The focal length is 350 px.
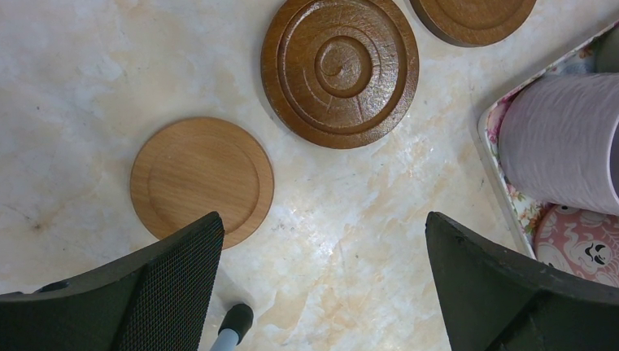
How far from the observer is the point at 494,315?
0.292 ft

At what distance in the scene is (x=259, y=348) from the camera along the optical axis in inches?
10.57

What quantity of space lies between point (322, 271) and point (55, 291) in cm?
21.4

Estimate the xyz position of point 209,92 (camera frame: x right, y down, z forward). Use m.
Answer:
(-0.064, -0.053, 0.229)

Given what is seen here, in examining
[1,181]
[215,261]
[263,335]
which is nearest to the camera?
[215,261]

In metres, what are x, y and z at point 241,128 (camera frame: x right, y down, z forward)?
(-0.044, -0.031, 0.234)

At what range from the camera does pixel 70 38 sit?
20.8 centimetres

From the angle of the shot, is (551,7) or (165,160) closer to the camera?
(165,160)

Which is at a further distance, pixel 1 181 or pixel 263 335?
pixel 263 335

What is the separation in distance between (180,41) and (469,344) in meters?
0.219

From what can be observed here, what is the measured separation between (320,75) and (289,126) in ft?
0.133

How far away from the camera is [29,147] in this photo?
213 mm

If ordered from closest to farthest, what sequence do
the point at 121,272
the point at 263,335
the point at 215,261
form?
1. the point at 121,272
2. the point at 215,261
3. the point at 263,335

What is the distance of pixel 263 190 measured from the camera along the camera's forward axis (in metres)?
0.241

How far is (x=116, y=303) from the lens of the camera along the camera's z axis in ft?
0.240

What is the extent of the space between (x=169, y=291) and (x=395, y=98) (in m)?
0.201

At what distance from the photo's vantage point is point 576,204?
0.233 m

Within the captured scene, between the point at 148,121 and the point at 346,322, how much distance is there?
20.8 cm

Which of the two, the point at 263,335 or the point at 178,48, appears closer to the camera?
the point at 178,48

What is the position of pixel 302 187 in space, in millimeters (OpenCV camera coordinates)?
(-4, 9, 254)

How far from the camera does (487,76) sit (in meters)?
0.270

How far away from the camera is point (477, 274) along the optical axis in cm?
9.9

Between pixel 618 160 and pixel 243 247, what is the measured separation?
290 millimetres
